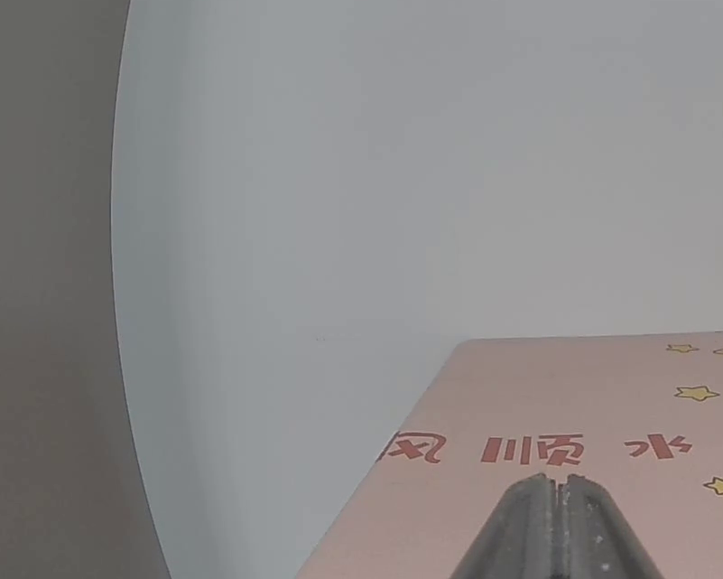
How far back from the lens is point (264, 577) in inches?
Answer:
~31.8 in.
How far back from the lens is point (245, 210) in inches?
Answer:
~28.5 in.
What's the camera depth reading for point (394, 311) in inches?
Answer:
~25.8 in.
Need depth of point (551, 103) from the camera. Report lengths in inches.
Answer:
~21.6 in.
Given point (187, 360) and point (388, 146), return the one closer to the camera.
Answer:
Point (388, 146).
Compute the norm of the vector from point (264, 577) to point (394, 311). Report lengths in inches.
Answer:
~21.6 in.
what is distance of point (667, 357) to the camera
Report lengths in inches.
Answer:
~16.8 in.
